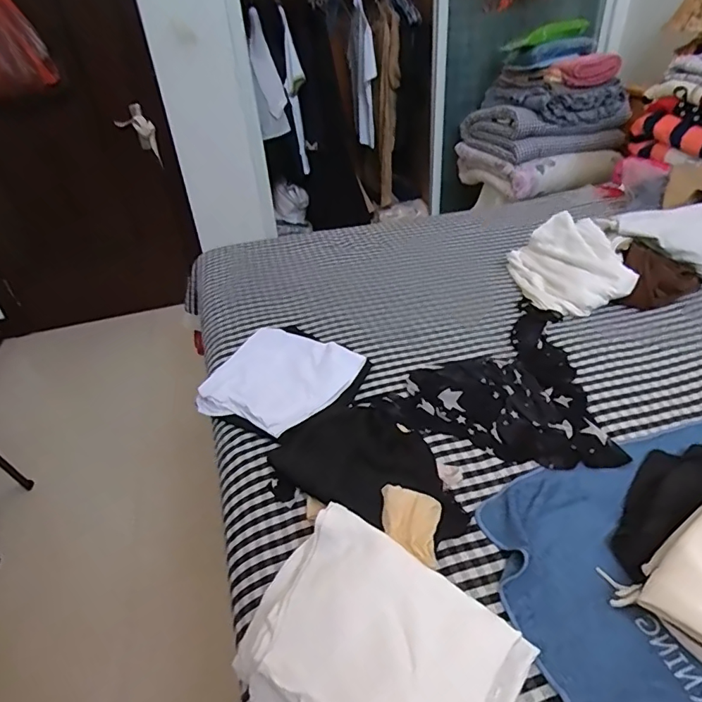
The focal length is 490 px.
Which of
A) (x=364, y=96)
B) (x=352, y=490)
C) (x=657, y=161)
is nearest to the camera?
(x=352, y=490)

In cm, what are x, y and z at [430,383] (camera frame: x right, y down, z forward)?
(15.3, 6.3, 95.1)

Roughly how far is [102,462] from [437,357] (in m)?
1.421

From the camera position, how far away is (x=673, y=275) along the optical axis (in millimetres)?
1176

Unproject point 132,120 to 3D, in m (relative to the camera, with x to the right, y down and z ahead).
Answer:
(-0.913, -0.961, 2.051)

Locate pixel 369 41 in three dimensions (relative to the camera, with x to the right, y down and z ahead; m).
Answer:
(0.096, -1.586, 2.516)

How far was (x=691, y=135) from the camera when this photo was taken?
163.6 centimetres

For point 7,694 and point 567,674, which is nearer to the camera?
point 567,674

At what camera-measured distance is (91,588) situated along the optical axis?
1.608 meters

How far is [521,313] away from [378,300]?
1.210ft

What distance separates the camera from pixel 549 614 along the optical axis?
24.20 inches

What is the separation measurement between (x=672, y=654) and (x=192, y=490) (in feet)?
5.387

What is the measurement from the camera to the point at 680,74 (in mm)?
1692

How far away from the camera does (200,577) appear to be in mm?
1736

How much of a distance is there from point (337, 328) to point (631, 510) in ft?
2.390

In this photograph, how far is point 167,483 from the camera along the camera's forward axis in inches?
74.27

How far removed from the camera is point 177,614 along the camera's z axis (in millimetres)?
1676

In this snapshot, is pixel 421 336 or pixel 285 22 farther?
pixel 285 22

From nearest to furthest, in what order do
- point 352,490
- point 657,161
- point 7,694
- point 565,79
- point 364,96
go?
point 352,490 → point 7,694 → point 657,161 → point 565,79 → point 364,96

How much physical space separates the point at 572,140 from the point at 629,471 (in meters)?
2.049

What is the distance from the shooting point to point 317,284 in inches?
55.34

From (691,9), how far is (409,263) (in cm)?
180.6

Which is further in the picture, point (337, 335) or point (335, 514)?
point (337, 335)
